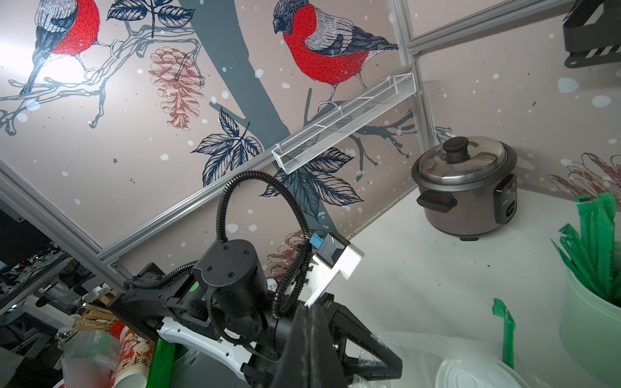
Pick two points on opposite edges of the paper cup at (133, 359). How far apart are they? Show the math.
Physical size: about 7.0 cm
Edges: (119, 357), (150, 362)
Size in pixels = sqrt((150 - 119)^2 + (362 - 357)^2) = 31 px
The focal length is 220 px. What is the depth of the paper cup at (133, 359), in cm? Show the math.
Distance from the camera = focal length * physical size / size in pixels = 220 * 7.0 / 31 = 49.7 cm
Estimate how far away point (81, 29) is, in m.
0.426
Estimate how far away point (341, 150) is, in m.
0.724
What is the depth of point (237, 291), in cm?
21.8
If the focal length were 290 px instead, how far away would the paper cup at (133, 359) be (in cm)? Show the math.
Distance from the camera = focal length * physical size / size in pixels = 290 * 7.0 / 31 = 65.5 cm
